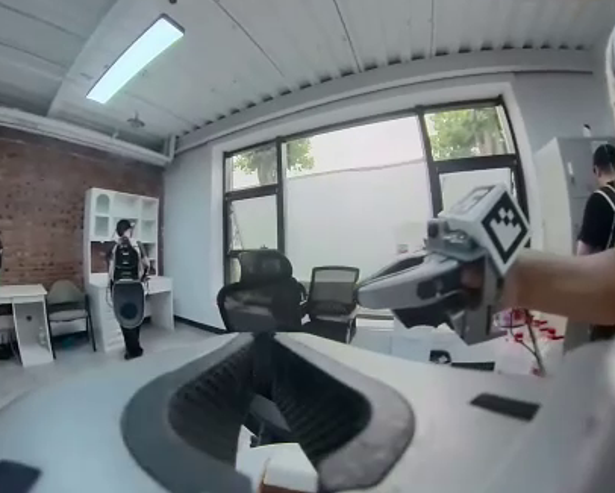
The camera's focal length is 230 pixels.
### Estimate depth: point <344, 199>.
Approximately 2.54 meters

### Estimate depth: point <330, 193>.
Approximately 2.58 meters

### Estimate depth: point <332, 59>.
Approximately 1.75 meters

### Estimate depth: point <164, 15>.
Approximately 0.75 meters

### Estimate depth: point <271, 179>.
Approximately 2.83 meters

